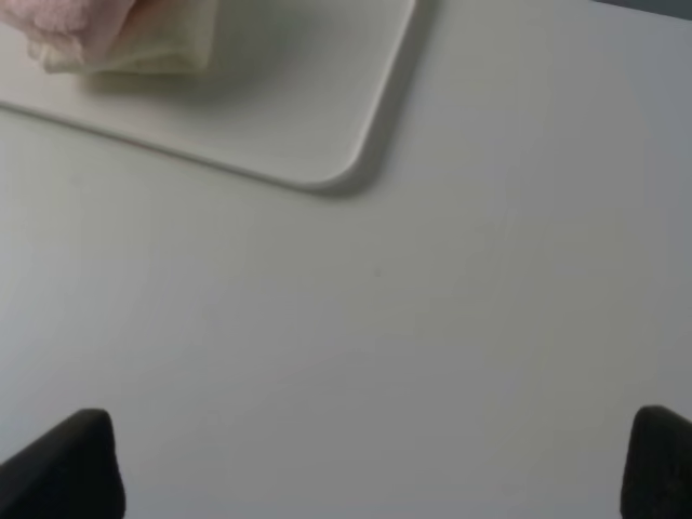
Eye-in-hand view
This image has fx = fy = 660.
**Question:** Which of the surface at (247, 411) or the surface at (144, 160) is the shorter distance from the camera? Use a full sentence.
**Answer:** Between the surface at (247, 411) and the surface at (144, 160), the one closer to the camera is the surface at (247, 411).

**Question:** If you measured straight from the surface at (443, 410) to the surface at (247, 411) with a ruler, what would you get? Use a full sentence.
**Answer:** Going straight from the surface at (443, 410) to the surface at (247, 411) covers 11.2 cm.

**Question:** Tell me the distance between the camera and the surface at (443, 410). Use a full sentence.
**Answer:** The surface at (443, 410) lies at roughly 37.9 cm from the camera.

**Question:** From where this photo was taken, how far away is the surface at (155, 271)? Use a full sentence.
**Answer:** The surface at (155, 271) lies at roughly 40.6 cm from the camera.

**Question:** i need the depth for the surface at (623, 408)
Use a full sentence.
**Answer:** The range from the camera to the surface at (623, 408) is 38.3 cm.

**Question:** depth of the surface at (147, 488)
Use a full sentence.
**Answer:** The surface at (147, 488) appears at a camera distance of 35.8 cm.

